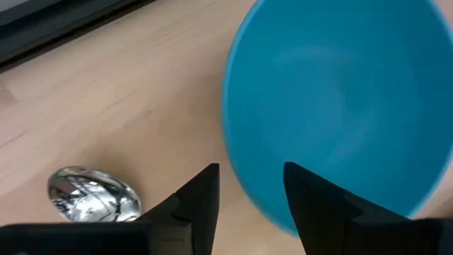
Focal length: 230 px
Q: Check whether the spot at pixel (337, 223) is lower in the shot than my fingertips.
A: Yep.
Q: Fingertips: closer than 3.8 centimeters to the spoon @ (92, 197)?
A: Nope.
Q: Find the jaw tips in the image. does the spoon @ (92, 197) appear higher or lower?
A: Lower.
